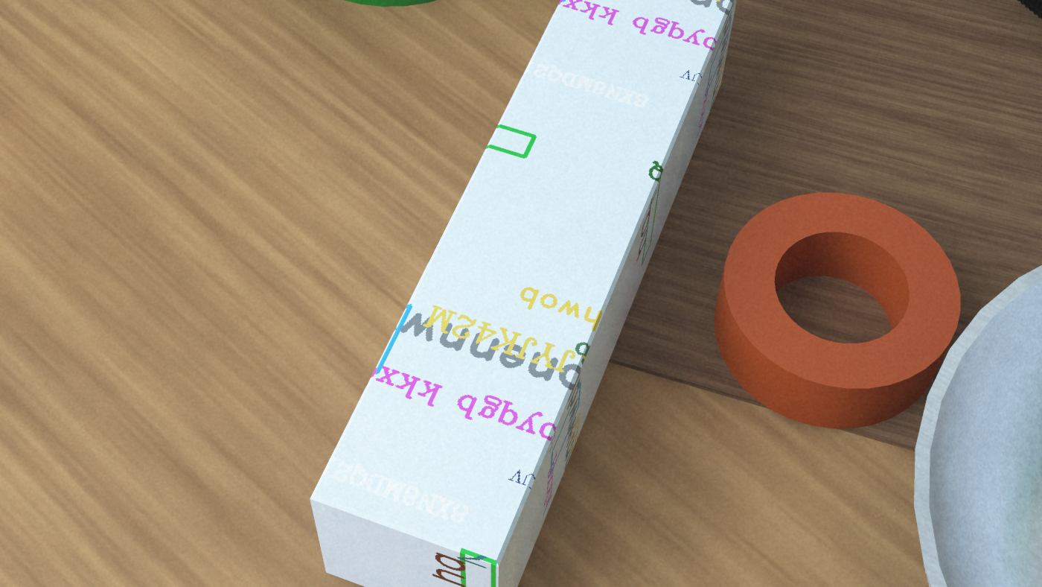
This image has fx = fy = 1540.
* **depth of the point at 816,331:** 381 mm.
* **the point at 588,312 depth estimate:** 337 mm.
* **camera-to-point at 433,234 distance:** 397 mm.
* **sensor-to-point at 520,83 distance:** 373 mm.
* **distance between the point at 433,234 and the point at 219,290:** 56 mm.
